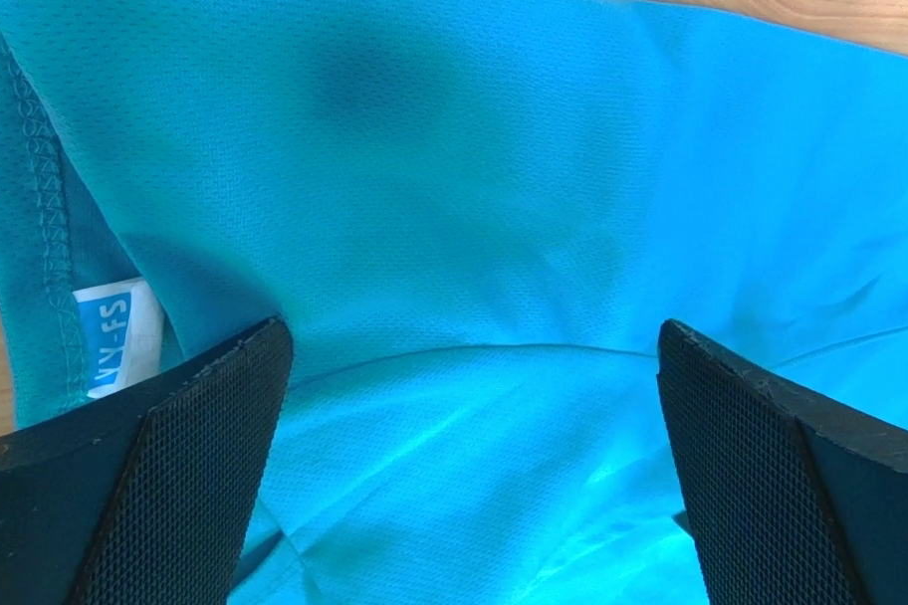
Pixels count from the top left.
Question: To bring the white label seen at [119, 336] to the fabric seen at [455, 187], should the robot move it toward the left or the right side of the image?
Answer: Right.

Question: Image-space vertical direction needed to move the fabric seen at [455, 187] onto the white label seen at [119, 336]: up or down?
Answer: Down.

